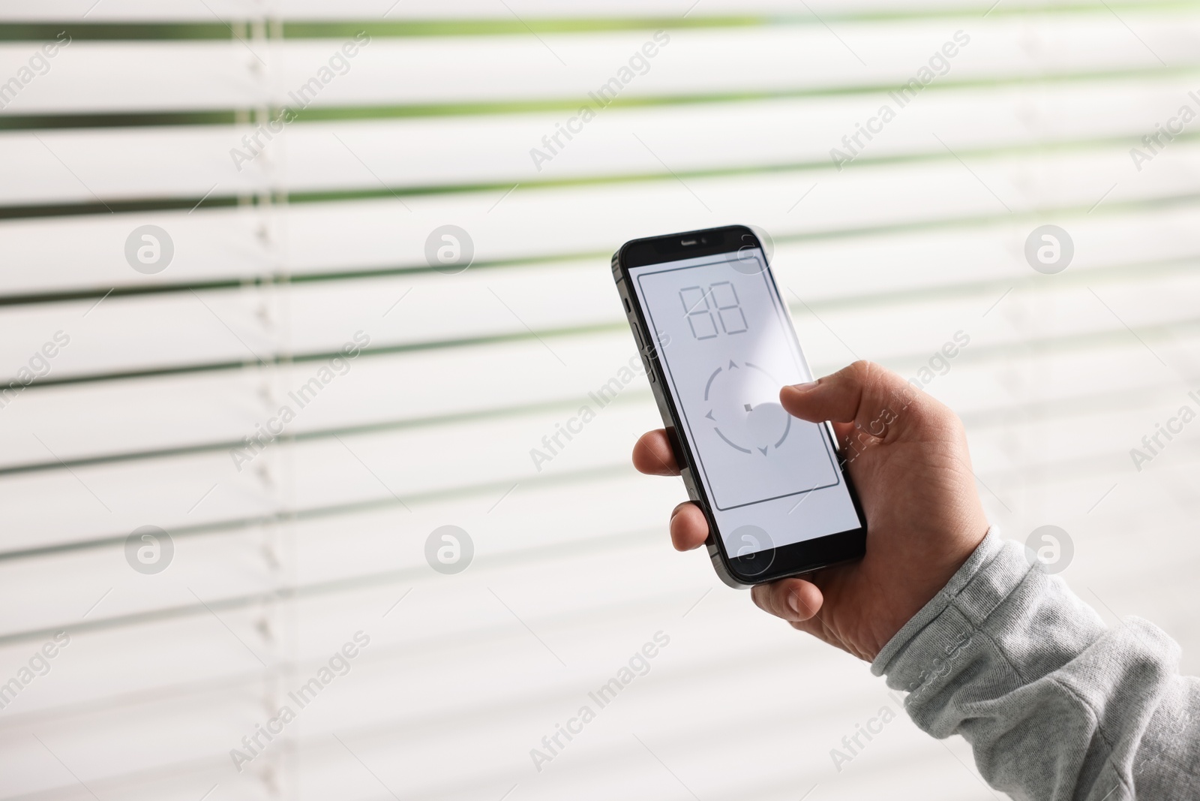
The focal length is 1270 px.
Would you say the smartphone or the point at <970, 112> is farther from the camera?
the point at <970, 112>

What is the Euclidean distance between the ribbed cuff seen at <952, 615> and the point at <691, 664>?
approximately 19.3 cm

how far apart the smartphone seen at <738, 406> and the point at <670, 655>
approximately 17.3 cm

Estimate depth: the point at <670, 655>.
approximately 64.2 cm

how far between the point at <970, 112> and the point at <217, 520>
approximately 43.1 cm

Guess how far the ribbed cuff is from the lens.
approximately 48.2 cm

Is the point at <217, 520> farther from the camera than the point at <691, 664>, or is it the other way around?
the point at <691, 664>

